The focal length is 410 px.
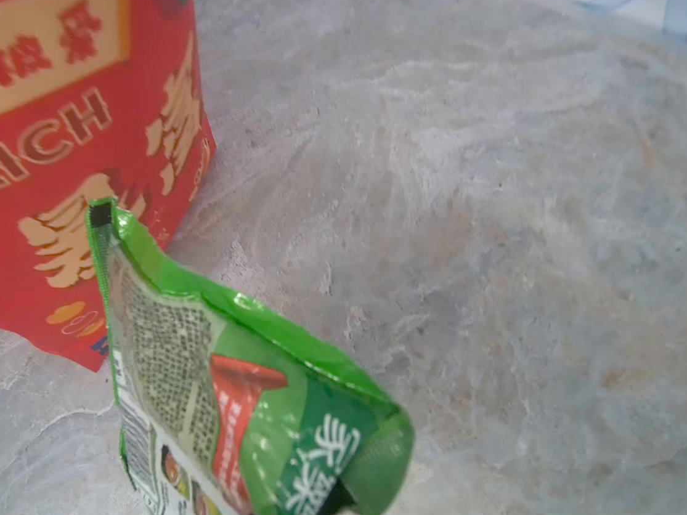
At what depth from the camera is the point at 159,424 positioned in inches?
4.05

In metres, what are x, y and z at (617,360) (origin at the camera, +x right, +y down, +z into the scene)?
(0.194, 0.072, 0.327)

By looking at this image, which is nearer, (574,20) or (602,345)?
(602,345)

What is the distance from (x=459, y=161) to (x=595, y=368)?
0.181 meters

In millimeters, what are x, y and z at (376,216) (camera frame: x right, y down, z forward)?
(23, -30, 354)

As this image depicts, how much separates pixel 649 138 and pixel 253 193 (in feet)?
1.090

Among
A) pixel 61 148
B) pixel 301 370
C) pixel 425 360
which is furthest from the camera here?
pixel 425 360

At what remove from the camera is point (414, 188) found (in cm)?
36.6

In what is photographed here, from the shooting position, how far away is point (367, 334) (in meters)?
0.317

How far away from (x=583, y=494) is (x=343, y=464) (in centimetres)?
28.8

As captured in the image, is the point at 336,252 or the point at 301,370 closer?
the point at 301,370

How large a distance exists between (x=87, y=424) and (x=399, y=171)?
12.36 inches

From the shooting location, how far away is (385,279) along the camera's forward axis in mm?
334

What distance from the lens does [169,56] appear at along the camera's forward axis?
170mm

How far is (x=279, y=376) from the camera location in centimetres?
8.5

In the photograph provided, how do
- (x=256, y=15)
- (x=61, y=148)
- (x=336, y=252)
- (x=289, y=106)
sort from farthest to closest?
(x=256, y=15) > (x=289, y=106) > (x=336, y=252) > (x=61, y=148)

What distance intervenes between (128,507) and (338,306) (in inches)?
8.07

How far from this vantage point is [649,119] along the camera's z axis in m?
0.405

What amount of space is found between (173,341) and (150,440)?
0.036 meters

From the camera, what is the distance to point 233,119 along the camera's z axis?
14.96 inches

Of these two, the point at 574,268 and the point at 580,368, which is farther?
the point at 574,268

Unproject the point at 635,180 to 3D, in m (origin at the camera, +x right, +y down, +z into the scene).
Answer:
(0.231, -0.055, 0.383)

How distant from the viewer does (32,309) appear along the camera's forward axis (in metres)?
0.193
